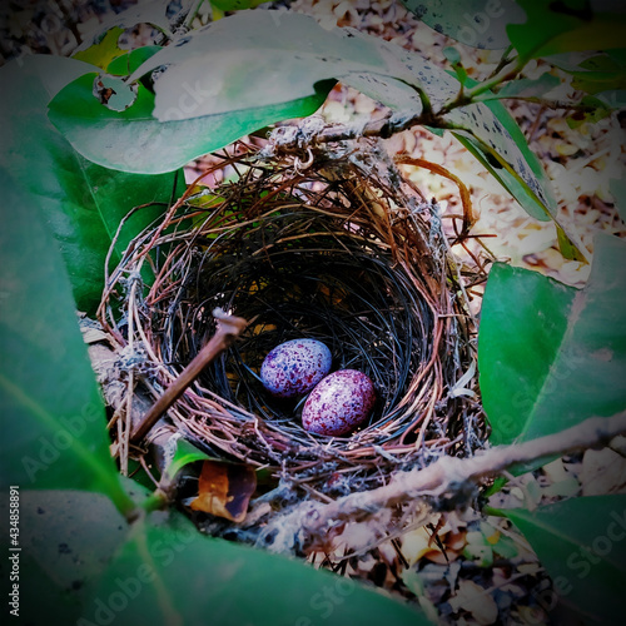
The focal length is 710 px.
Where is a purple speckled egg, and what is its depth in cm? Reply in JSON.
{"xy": [296, 367], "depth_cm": 20.8}
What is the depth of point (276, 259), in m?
0.218
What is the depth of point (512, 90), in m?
0.149
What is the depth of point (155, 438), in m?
0.157
